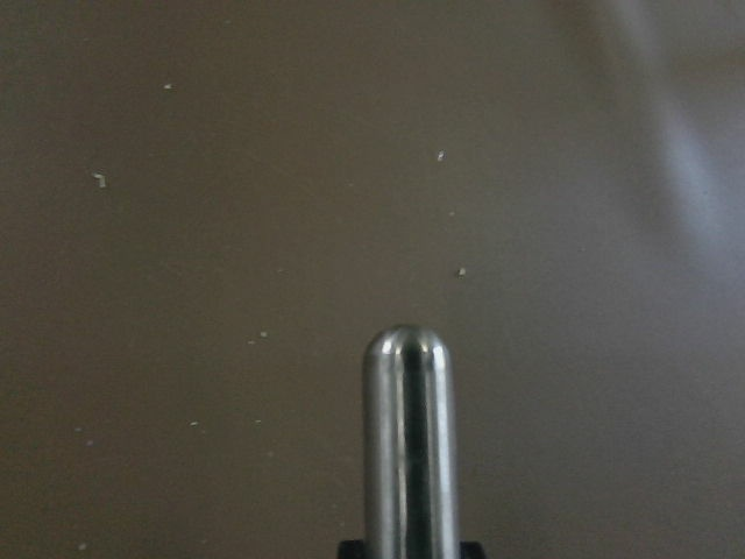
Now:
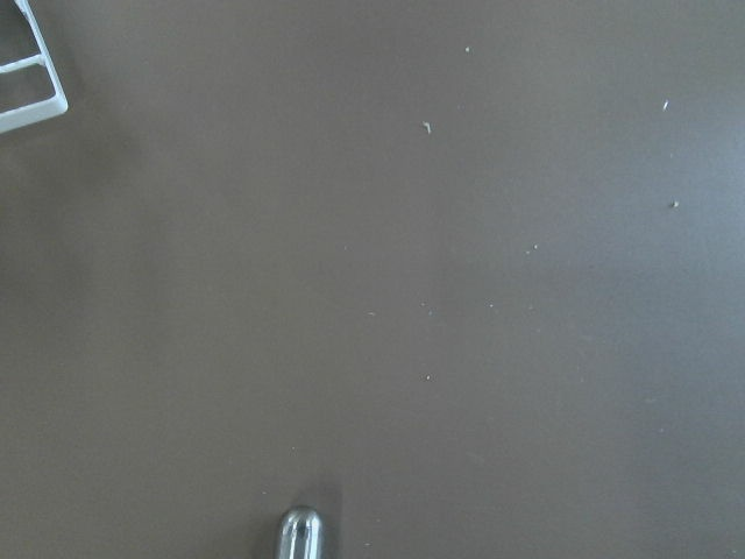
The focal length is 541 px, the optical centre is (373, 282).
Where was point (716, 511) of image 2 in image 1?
out of view
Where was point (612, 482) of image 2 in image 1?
out of view
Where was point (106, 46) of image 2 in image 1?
out of view
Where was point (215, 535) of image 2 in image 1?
out of view
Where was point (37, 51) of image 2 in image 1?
out of view
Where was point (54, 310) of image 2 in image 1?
out of view
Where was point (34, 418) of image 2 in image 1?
out of view
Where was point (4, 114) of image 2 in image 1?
out of view
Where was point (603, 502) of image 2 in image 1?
out of view
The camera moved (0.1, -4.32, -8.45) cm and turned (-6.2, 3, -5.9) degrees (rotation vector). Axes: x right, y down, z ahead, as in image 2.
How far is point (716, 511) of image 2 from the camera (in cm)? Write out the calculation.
Same point in image 1: out of view, so can't triangulate
Depth ~ 33.4 cm
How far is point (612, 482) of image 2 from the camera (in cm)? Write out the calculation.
Same point in image 1: out of view, so can't triangulate
Depth ~ 32.5 cm
